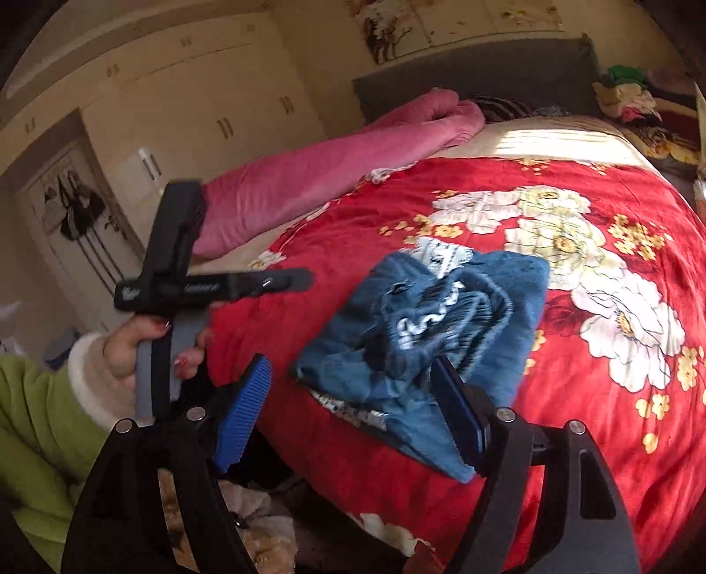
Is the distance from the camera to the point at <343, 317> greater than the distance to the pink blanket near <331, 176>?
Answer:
No
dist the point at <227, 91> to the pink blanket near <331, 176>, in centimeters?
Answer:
225.6 centimeters
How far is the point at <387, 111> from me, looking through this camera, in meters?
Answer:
2.026 meters
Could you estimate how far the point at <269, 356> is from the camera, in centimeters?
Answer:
32.5 centimeters
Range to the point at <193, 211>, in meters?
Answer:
0.196 meters
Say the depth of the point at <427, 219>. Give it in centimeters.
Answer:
43.7 centimeters
